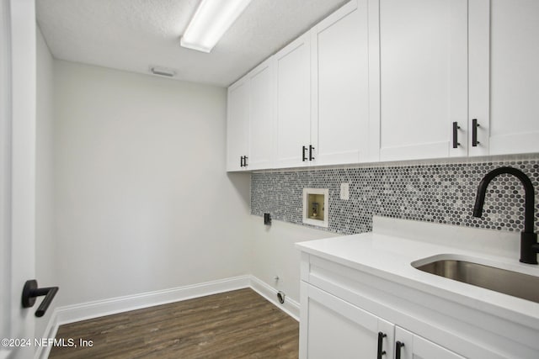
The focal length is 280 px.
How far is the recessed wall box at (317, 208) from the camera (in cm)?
242.8
